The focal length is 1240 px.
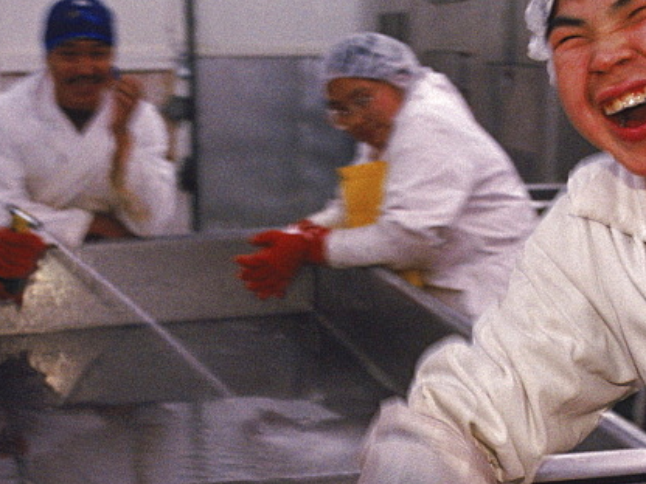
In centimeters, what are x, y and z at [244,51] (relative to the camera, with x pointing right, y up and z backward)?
(-50, 123, -834)

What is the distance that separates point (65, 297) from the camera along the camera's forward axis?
14.1 ft

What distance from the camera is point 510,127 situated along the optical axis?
24.5 feet

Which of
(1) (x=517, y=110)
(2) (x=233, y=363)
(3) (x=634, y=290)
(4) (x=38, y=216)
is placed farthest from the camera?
(1) (x=517, y=110)

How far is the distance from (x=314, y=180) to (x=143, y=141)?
122 inches

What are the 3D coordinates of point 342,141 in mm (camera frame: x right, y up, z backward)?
(136, 661, -8374)

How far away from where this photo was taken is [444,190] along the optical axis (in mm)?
4177

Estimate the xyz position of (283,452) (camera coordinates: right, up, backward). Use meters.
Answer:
(-0.10, -0.51, -3.01)

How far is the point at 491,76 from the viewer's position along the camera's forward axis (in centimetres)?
758

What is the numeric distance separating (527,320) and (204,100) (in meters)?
6.45

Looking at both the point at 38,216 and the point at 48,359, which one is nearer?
the point at 48,359

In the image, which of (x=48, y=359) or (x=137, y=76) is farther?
(x=137, y=76)

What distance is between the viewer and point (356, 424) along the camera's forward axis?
10.6 ft

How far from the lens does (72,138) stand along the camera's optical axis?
5.10 metres

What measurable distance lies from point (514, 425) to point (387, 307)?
2.01 metres

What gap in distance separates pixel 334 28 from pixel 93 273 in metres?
4.72

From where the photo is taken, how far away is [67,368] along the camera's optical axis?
3794 mm

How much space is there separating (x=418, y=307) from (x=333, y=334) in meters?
0.66

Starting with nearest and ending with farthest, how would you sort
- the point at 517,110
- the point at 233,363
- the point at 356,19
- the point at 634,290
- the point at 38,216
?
the point at 634,290 < the point at 233,363 < the point at 38,216 < the point at 517,110 < the point at 356,19

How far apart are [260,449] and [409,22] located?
5.71 metres

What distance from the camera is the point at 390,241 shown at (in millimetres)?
4143

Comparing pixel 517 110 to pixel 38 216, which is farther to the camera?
pixel 517 110

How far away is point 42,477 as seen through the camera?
9.42 feet
